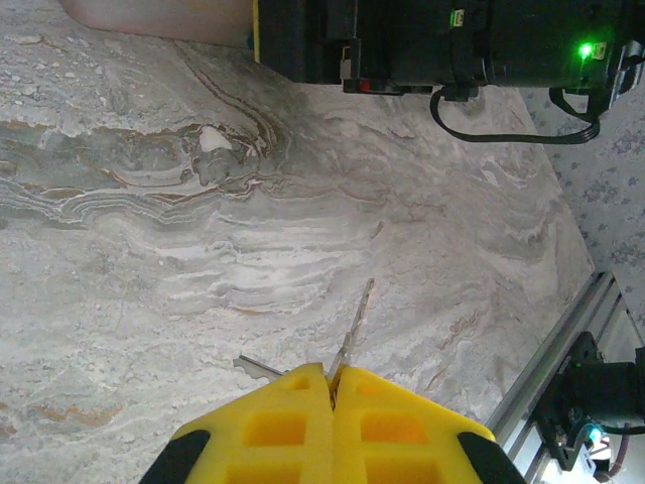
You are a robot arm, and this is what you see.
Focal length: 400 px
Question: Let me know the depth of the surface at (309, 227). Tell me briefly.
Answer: The distance between the lens and the surface at (309, 227) is 11.3 inches.

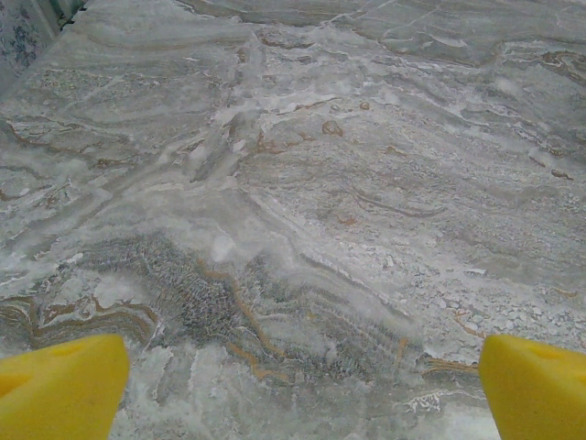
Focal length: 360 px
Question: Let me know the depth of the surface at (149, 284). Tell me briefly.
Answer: The distance between the lens and the surface at (149, 284) is 6.5 inches.

